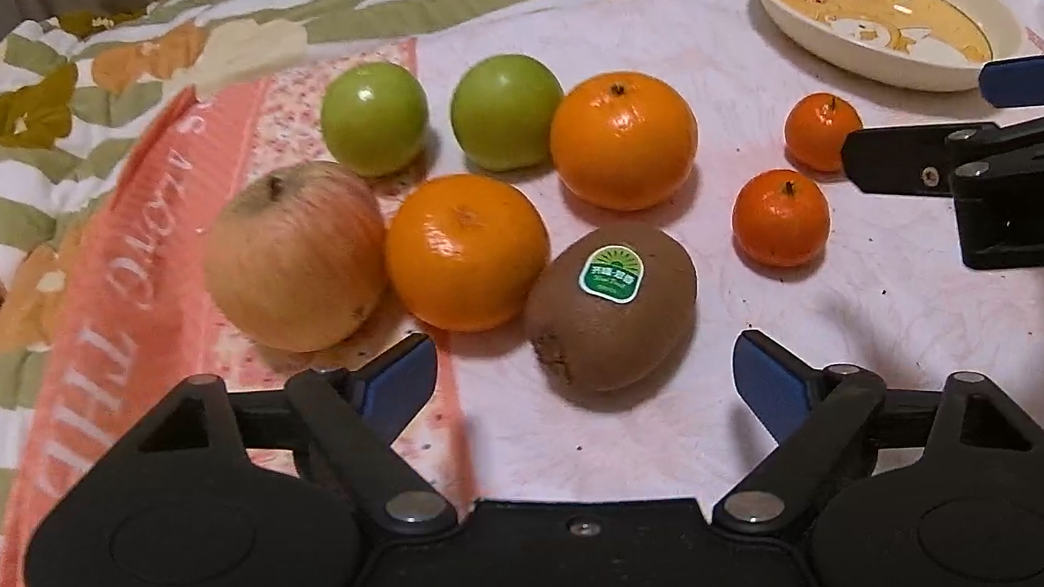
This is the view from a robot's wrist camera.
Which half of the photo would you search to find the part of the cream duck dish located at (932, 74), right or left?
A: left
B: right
B

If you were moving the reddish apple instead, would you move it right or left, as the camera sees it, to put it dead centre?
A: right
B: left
A

